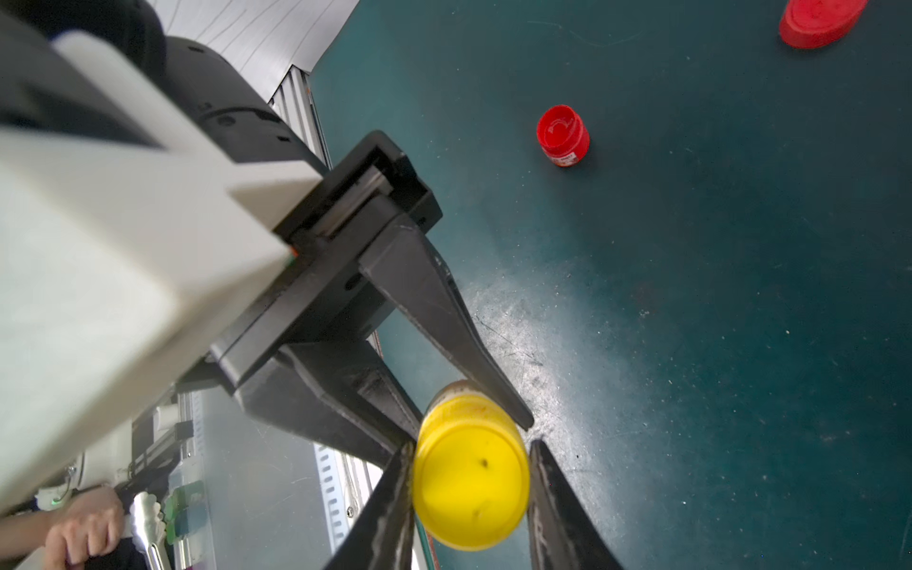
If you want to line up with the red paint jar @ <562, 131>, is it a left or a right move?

right

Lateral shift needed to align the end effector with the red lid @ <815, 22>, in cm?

Something like 19.9cm to the right.

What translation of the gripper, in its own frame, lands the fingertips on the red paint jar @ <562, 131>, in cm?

Shift 7.0cm to the right, 7.3cm up and 19.4cm forward.

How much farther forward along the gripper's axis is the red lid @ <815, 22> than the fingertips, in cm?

Around 16.3cm forward.

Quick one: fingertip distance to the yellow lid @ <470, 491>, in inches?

About 0.7in straight-line.

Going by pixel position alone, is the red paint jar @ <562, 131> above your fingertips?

Yes.

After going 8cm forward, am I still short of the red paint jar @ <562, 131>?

yes

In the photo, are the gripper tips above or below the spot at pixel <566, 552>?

The gripper tips appear above the spot at pixel <566, 552> in the photo.

